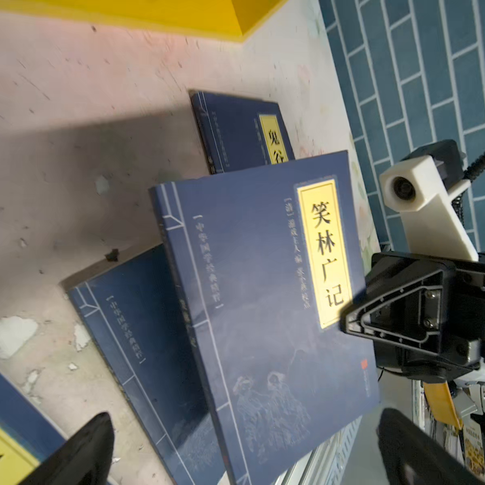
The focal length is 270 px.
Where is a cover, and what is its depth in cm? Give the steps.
Position in the image: (259, 231)
Edge pixels: (248, 170), (300, 457)
Size in the image = √((300 - 248)² + (457 - 170)²) = 292 px
Actual size ≈ 18.0 cm
Depth = focal length · actual size / size in the image = 270 · 18.0 / 292 = 16.6 cm
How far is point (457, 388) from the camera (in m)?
0.750
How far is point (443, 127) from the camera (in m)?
0.533
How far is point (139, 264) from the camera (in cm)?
18.6
